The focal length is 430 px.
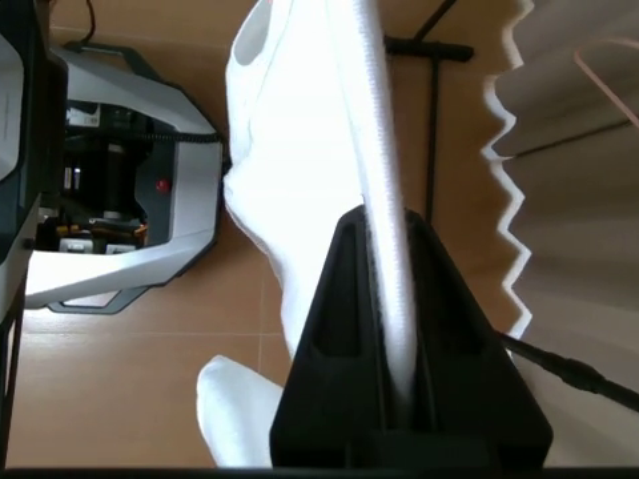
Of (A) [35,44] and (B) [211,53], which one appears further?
(B) [211,53]

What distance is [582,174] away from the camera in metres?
1.040

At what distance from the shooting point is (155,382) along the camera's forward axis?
4.012ft

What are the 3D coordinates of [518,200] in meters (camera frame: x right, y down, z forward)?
(0.614, -0.121, 1.281)

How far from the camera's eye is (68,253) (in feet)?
3.217

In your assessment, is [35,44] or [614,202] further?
[614,202]

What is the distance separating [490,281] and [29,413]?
131.9 cm

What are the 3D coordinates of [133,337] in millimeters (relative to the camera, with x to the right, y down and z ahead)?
(-504, 267, 1209)

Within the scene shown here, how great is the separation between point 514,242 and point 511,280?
0.116m

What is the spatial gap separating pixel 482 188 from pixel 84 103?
1044 millimetres

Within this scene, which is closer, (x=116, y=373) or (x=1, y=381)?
(x=1, y=381)

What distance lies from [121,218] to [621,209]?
1129 millimetres

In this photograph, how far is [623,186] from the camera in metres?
0.908

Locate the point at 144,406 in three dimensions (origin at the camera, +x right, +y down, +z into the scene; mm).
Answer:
(-481, 463, 1220)

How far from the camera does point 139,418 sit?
4.001 ft

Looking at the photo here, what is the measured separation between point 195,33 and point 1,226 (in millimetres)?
903

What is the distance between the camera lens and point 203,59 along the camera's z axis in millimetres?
1127

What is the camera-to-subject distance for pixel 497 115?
4.088 feet

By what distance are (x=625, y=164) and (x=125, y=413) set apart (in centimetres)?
140.5

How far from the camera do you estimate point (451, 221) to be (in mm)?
1249

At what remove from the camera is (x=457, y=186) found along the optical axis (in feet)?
4.083
